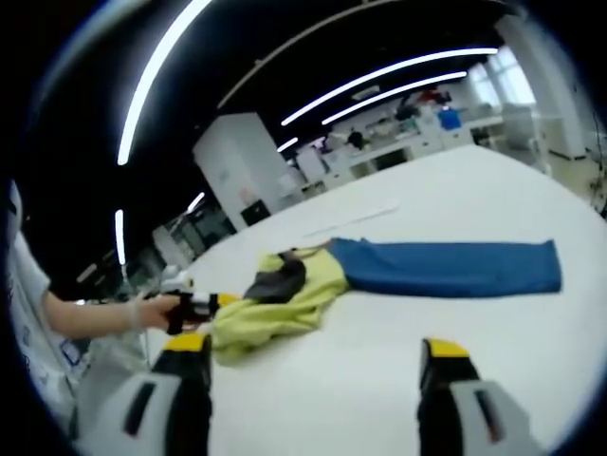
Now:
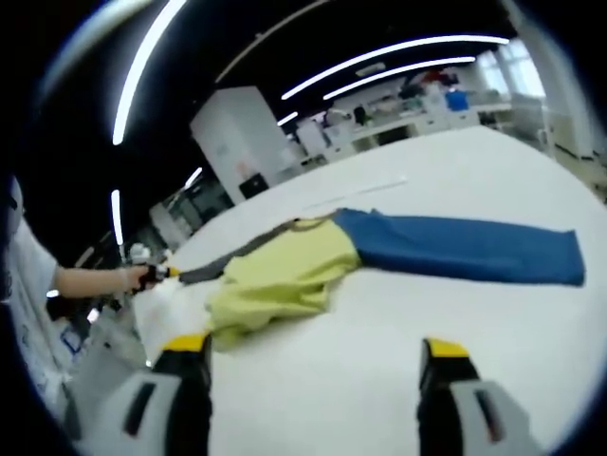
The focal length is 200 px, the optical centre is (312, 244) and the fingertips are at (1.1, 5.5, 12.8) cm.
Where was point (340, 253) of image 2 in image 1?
[332, 278]
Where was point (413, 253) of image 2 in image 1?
[397, 276]
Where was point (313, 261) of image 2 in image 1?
[308, 286]
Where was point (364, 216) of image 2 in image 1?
[354, 244]
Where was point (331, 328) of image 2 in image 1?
[324, 345]
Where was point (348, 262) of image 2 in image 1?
[338, 287]
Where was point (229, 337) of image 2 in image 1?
[234, 353]
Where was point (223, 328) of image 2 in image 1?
[228, 344]
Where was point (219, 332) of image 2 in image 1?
[224, 347]
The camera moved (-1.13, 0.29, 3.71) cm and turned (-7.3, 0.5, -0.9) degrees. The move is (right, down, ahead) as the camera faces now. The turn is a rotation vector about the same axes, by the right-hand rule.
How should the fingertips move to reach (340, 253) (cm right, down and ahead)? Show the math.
Same point in image 1: (332, 278)
Lens distortion: too large to triangulate
Depth by eye ≈ 26.4 cm
Right of the camera = (x - centre x) * depth / focal length = (340 - 312) * 26.4 / 200 = 3.7 cm
Down from the camera = (y - centre y) * depth / focal length = (253 - 244) * 26.4 / 200 = 1.2 cm
Offset = (right, down, depth) - fingertips = (3.7, 1.2, 26.4) - (1.1, 5.5, 12.8) = (2.6, -4.3, 13.6) cm
Between the fingers? no
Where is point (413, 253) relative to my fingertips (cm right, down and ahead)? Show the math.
Same point in image 1: (397, 276)
Lens distortion: too large to triangulate
Depth by eye ≈ 21.0 cm
Right of the camera ≈ 11.7 cm
Down from the camera ≈ 1.0 cm
Offset = (right, down, depth) - fingertips = (11.7, 1.0, 21.0) - (1.1, 5.5, 12.8) = (10.6, -4.5, 8.2) cm
Between the fingers? no
